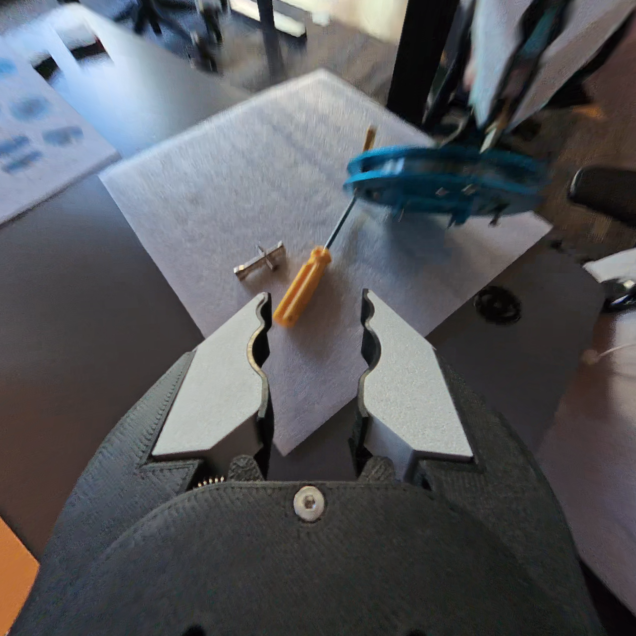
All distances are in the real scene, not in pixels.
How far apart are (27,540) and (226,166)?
1.028 ft

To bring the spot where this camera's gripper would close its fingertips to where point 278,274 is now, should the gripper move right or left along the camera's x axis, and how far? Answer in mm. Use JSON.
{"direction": "left", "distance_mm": 32}

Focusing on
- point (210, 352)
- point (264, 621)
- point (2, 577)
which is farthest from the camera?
point (2, 577)

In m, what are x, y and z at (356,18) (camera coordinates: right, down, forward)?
(0.244, -1.882, 1.674)

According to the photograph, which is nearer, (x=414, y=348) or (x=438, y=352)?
(x=414, y=348)

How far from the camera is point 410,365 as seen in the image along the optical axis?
86 millimetres

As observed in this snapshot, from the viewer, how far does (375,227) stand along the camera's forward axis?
0.235m

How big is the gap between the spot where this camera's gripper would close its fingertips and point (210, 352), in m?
0.075

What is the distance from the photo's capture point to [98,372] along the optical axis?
0.645ft

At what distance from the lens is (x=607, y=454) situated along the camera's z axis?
18.8 centimetres

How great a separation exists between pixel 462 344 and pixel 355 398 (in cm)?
9.0

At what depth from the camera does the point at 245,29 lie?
5.406ft

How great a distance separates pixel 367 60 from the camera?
1511 mm

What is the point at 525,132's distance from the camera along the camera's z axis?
125.3cm

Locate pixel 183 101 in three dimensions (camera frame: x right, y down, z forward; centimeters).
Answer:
(-15.4, -24.7, 30.4)

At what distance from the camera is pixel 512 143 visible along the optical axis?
1.185 metres

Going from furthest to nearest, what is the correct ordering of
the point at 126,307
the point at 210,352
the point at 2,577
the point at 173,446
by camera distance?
the point at 126,307 > the point at 2,577 > the point at 210,352 > the point at 173,446

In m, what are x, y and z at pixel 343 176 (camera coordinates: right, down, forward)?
(0.024, -0.136, 0.257)

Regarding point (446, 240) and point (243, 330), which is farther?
point (446, 240)

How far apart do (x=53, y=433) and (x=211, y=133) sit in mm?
299

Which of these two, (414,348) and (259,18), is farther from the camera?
(259,18)

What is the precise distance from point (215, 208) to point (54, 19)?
1.294 feet

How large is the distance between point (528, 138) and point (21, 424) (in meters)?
1.858

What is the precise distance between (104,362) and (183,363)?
16.1 centimetres

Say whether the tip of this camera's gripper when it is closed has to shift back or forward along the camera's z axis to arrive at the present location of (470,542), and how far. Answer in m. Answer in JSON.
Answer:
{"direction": "back", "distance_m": 0.108}

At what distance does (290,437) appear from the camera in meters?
0.177

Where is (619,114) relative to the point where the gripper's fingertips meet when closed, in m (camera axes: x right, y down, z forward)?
(0.267, -0.165, 0.083)
